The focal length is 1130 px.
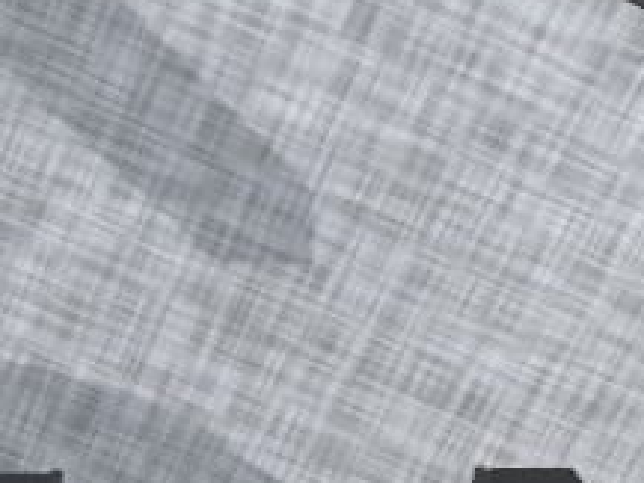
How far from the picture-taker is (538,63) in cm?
19.1

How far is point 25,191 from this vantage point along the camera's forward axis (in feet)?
0.62

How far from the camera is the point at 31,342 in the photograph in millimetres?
198

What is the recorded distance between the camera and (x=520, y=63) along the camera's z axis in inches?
7.51

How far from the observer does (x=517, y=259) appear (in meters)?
0.20

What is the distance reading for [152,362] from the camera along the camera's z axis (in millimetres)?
201

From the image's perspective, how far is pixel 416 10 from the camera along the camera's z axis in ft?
0.61
